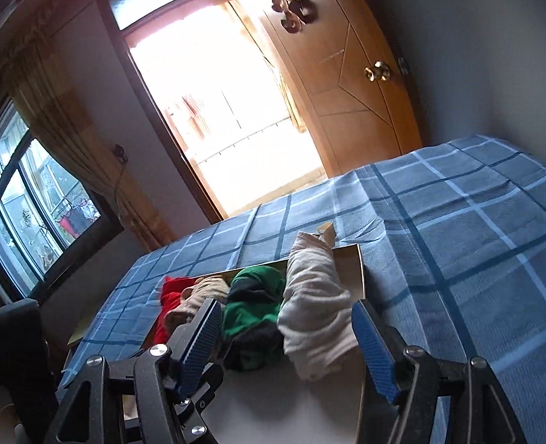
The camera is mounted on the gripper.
**Find a cream roll. Give the pixel, then the depth in cm.**
<314, 322>, 17.5 centimetres

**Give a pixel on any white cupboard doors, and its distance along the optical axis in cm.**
I can't spot any white cupboard doors.

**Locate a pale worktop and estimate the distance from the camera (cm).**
No pale worktop in view, so I can't say.

